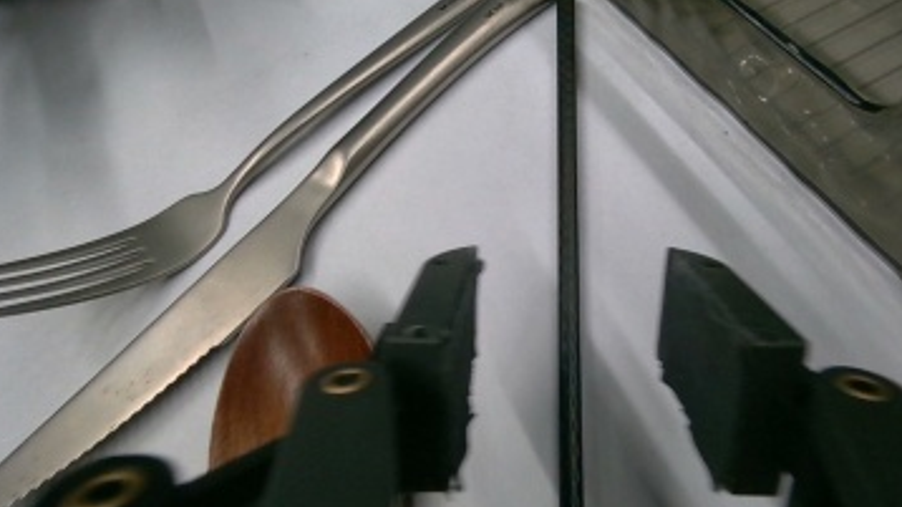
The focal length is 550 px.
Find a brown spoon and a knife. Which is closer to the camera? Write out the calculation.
Brown spoon: pixel (303, 334), depth: about 11.6 cm
Knife: pixel (258, 268), depth: about 14.3 cm
Comparison: 11.6 < 14.3
Answer: brown spoon
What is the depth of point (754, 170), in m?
0.143
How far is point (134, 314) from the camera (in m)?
0.147
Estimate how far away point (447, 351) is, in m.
0.070
